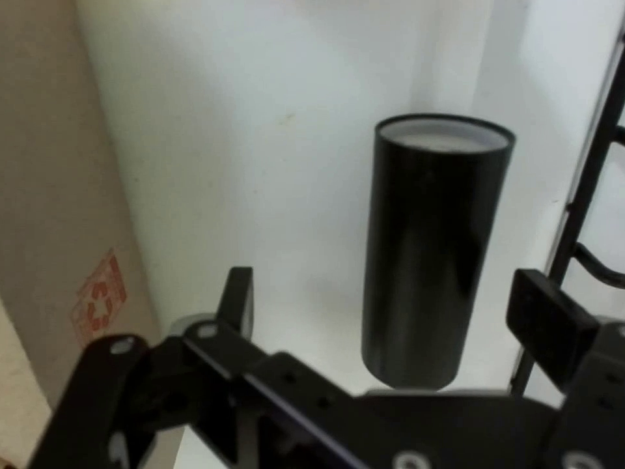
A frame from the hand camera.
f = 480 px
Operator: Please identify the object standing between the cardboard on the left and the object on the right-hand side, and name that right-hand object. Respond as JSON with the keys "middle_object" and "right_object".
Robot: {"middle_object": "black cylinder", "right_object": "black wire rack"}
Operator: Guess how far the black container at pixel (431, 260) is from the lens.
Robot: 15.2 cm
Operator: what depth is point (21, 131) at
Robot: 11.6 cm
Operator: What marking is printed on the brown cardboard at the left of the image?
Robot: A red recycling symbol
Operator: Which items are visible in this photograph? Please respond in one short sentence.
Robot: A black cylinder, part of a cardboard box, a black wire rack and a black gripper are visible against a white surface.
Operator: Which is nearest the camera out of point (81, 35) and point (532, 173)?
Robot: Point (81, 35)
Operator: What is the direct line distance between the black container at pixel (431, 260) and point (58, 92)?
Robot: 12.1 cm
